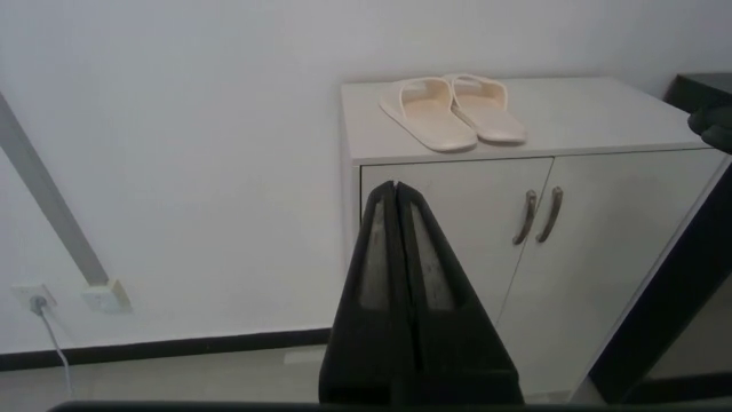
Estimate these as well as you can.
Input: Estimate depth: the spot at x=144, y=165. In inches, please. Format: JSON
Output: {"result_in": 24.2}
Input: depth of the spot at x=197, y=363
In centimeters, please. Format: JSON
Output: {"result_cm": 87.9}
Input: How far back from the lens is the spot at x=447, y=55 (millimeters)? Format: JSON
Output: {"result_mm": 585}
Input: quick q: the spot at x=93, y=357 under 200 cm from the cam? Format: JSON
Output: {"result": true}
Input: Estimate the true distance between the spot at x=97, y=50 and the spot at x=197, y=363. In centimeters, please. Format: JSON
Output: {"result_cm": 69.1}
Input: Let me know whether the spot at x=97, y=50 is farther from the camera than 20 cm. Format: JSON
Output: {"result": true}
